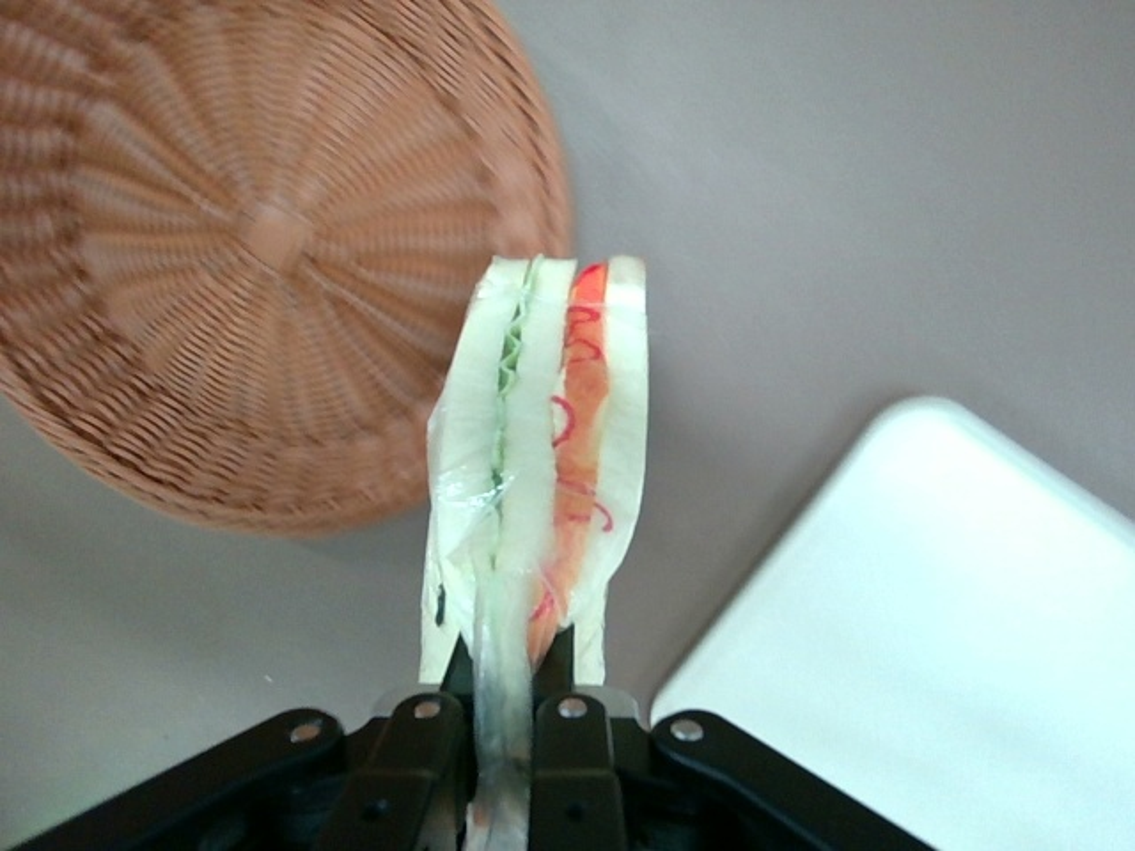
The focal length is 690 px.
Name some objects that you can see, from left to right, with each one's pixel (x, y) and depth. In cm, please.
brown wicker basket: [243, 245], 35.2 cm
white cutting board: [944, 637], 40.7 cm

